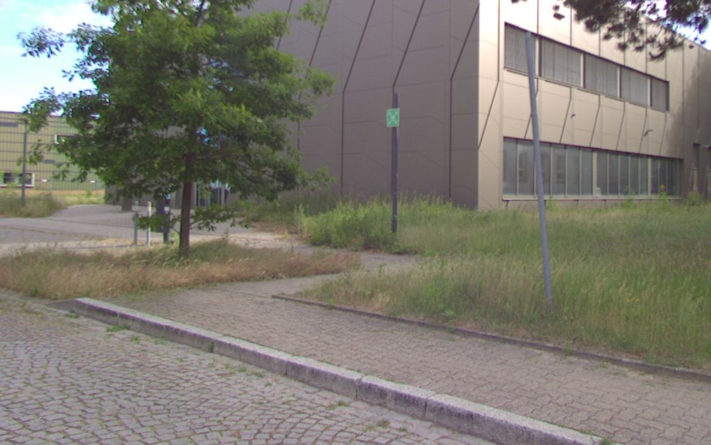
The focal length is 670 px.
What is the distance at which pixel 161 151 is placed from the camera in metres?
10.4

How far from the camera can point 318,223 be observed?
18.7 metres

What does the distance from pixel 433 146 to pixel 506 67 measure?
12.7ft

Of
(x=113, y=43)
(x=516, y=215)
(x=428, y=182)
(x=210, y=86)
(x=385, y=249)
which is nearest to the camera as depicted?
(x=210, y=86)

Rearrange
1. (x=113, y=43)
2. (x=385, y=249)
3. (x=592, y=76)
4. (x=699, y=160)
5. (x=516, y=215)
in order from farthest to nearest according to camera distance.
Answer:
(x=699, y=160) → (x=592, y=76) → (x=516, y=215) → (x=385, y=249) → (x=113, y=43)

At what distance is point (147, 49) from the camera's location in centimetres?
1018

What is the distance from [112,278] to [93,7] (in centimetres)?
416

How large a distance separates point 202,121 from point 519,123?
16.2 meters

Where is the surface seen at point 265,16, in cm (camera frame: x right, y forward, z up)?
(-138, 1019, 307)

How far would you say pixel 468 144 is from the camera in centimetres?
2237

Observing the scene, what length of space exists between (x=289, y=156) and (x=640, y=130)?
82.5 ft

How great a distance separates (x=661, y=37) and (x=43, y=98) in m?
9.56

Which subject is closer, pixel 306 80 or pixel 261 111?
pixel 261 111

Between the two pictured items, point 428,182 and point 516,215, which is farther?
point 428,182

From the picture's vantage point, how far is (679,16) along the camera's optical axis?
8.54 m

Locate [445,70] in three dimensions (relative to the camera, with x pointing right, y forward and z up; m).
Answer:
(3.16, 23.08, 5.21)

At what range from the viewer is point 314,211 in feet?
73.8

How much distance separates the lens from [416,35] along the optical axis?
78.8ft

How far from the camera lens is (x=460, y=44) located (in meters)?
22.6

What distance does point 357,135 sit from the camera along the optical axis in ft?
86.1

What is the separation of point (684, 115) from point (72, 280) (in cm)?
3558

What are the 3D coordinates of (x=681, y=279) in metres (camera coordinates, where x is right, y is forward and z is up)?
(3.65, 7.32, -0.62)

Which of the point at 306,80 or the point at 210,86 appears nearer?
the point at 210,86
